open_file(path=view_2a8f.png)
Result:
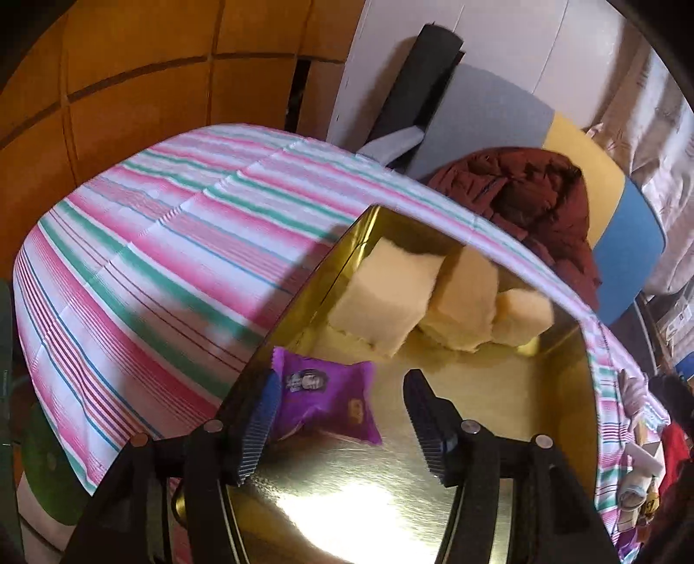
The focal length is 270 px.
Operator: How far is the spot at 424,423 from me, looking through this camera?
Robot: Around 8.5cm.
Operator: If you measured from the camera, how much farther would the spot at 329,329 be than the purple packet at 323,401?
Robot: Around 6.6cm.
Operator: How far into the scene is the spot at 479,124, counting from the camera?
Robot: Around 64.0cm.
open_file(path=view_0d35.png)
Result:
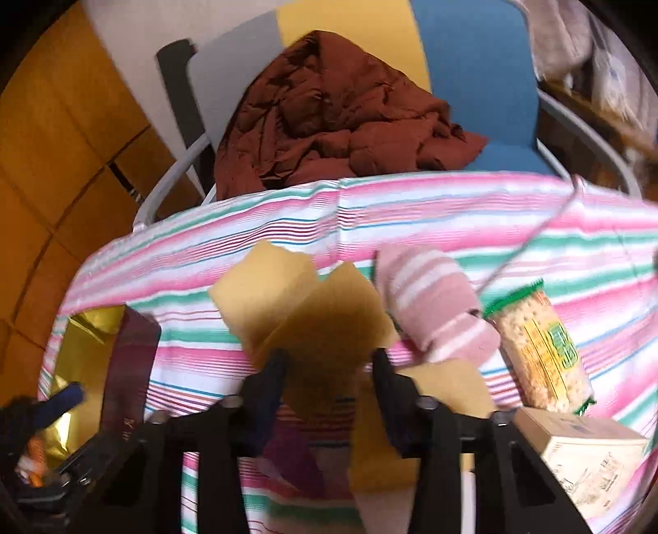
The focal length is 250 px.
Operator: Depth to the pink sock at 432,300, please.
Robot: Around 13.7cm.
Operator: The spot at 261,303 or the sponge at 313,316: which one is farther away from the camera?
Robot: The spot at 261,303.
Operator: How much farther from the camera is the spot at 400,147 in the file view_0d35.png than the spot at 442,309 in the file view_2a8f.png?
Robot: 18.3cm.
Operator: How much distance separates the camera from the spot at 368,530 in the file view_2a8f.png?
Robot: Around 11.7cm.
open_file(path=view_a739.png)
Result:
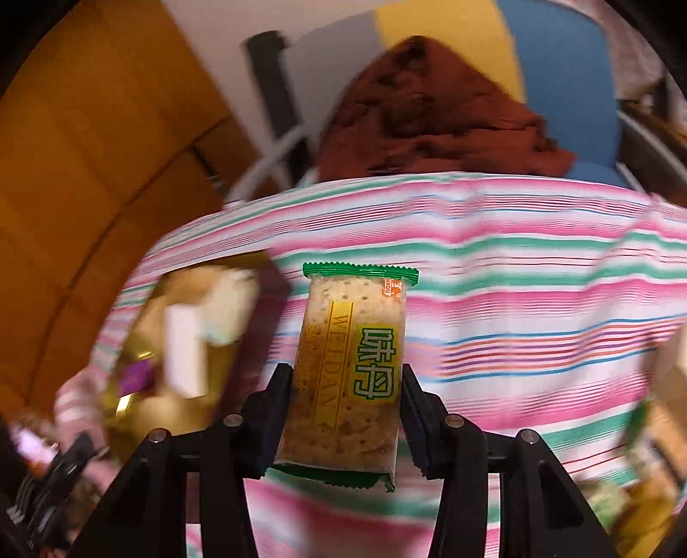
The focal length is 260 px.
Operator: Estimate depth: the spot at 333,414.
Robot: Around 10.3cm.
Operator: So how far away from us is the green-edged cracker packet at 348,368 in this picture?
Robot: Around 11.2cm.
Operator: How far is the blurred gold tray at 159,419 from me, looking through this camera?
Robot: Around 25.6cm.
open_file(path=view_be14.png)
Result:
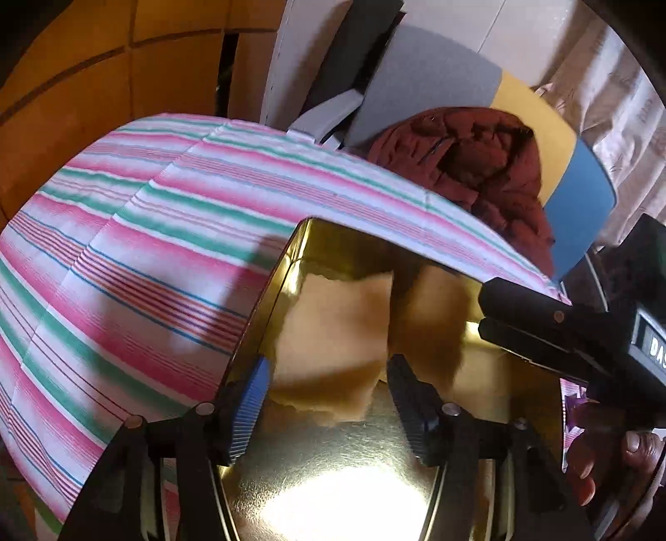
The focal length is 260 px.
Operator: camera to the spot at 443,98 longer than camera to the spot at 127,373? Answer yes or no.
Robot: Yes.
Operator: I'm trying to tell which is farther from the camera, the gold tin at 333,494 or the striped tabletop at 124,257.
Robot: The striped tabletop.
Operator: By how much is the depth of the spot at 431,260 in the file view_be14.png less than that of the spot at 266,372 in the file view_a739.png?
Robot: 5.0cm.
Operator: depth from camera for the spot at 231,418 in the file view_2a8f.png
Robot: Around 7.8cm.
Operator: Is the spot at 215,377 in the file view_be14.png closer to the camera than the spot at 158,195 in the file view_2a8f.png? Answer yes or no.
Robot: Yes.
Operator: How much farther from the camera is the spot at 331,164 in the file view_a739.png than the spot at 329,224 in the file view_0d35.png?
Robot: 46.1cm.
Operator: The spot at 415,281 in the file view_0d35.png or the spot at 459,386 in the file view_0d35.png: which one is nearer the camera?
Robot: The spot at 459,386 in the file view_0d35.png.
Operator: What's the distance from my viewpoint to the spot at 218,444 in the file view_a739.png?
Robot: Around 6.4cm.
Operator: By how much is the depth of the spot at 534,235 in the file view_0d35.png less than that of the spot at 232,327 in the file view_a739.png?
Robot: 9.3cm.
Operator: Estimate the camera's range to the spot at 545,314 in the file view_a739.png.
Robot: Around 16.2cm.
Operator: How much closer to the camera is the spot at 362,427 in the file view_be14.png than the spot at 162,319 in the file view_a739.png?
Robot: 13.2cm.
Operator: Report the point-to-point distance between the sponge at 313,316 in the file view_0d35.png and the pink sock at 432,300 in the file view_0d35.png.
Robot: Around 7.0cm.
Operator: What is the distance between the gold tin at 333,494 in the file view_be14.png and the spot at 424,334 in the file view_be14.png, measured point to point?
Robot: Around 14.5cm.
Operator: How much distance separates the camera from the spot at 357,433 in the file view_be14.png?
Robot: Around 15.4cm.
